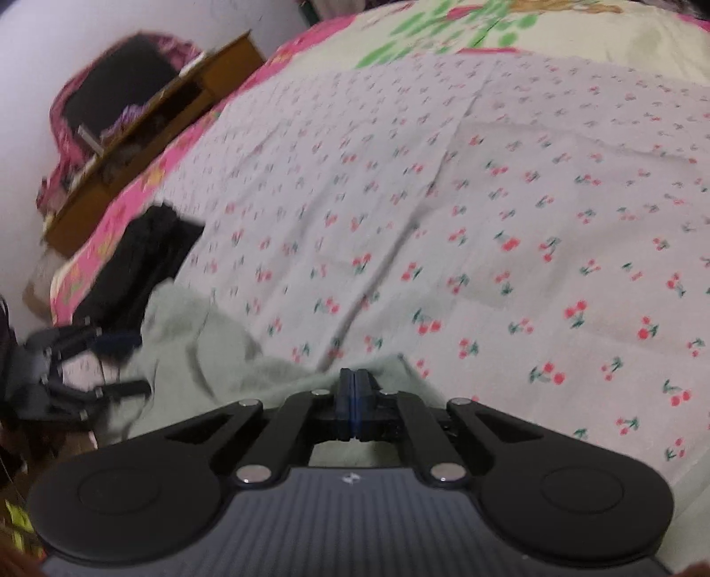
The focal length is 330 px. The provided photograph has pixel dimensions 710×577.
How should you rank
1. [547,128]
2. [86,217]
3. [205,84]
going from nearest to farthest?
[547,128] < [86,217] < [205,84]

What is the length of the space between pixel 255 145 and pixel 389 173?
0.843ft

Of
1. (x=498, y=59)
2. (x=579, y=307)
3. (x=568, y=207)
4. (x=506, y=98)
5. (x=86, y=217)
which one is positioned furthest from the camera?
(x=86, y=217)

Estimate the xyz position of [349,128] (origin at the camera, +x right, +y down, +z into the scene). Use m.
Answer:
(-0.002, -0.203, 0.361)

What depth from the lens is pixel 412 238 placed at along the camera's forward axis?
9.18 inches

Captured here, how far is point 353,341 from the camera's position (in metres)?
0.209

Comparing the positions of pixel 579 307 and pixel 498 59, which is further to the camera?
pixel 498 59

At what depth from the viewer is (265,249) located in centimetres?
29.6

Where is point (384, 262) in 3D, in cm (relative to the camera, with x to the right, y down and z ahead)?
(2.3, -2.5, 23.2)

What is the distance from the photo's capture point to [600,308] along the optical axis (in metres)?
0.146

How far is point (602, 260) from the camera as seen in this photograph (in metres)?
0.157

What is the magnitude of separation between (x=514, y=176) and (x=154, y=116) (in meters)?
1.570

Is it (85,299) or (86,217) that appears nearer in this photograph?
(85,299)

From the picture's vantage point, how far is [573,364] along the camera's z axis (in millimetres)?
141

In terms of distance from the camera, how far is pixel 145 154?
1.105 metres

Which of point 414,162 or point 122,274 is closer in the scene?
point 414,162

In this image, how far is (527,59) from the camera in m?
0.297

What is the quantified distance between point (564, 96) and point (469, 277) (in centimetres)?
25.3

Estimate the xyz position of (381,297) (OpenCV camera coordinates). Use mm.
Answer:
(20, 0, 218)

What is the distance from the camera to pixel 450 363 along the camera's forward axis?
0.573 ft

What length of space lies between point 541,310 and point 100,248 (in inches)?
34.85

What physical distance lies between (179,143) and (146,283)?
689 mm

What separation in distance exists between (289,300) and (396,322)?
0.292ft
